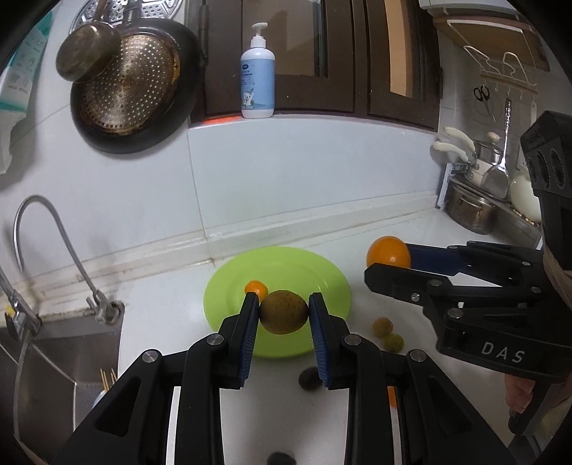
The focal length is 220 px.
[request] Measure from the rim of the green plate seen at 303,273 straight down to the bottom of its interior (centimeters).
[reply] ~1.5 cm
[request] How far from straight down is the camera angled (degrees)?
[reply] ~59°
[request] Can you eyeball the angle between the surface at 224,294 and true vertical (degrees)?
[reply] ~73°
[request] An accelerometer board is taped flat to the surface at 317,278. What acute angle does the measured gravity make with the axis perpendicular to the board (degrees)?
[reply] ~18°
